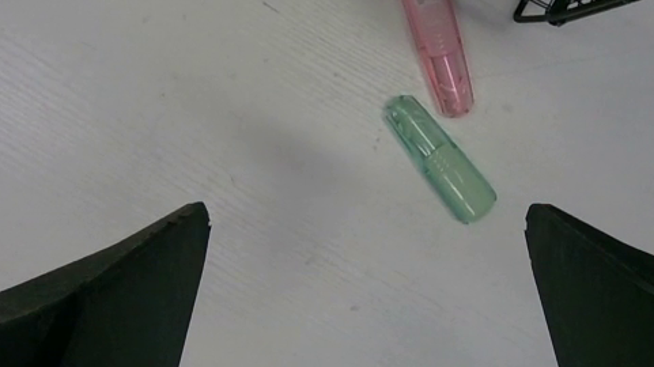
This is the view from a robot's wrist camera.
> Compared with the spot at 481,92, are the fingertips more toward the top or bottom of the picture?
Bottom
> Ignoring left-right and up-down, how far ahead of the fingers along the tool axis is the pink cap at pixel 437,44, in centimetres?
16 centimetres
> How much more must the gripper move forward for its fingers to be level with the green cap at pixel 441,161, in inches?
4 inches
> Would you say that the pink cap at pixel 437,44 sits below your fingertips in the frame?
No
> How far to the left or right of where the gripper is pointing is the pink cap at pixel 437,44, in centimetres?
4 centimetres to the right
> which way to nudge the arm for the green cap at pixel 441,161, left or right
Right
